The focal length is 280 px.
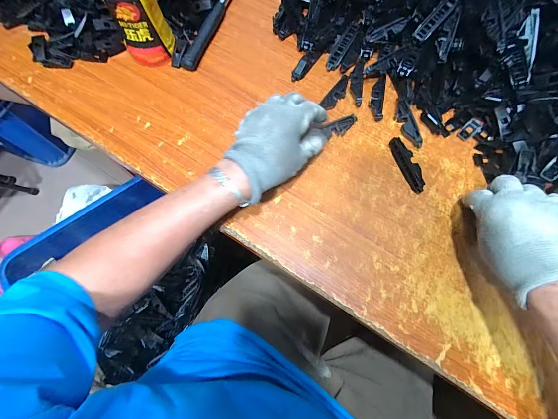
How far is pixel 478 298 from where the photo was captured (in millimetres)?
335

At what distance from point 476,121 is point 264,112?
12.37 inches

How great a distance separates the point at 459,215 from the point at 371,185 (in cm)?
11.8

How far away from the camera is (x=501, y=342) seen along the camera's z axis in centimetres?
31.8

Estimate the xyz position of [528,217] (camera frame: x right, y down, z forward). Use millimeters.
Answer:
(236, 8, 266)

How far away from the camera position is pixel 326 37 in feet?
1.418

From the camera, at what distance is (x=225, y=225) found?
357 mm

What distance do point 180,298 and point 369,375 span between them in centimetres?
45.7

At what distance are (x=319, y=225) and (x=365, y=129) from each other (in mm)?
163

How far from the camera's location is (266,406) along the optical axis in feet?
0.985

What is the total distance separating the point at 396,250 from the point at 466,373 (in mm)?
148

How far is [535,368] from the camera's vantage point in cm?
30.8

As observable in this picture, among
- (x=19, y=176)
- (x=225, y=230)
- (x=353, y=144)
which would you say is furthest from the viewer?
(x=19, y=176)

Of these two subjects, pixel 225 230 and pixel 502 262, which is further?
pixel 225 230

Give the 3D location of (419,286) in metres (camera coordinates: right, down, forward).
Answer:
(0.169, 0.092, 0.337)

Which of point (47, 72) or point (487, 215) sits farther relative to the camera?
point (47, 72)

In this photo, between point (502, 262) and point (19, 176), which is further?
point (19, 176)

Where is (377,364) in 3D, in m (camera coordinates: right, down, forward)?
(0.158, 0.247, 0.450)

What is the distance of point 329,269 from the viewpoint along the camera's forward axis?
34.1 centimetres

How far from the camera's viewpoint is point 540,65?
369 millimetres

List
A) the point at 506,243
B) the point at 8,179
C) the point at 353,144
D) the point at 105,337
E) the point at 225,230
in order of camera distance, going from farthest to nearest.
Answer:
the point at 8,179, the point at 105,337, the point at 353,144, the point at 225,230, the point at 506,243

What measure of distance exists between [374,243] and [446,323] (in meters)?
0.119

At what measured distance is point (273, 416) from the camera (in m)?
0.291
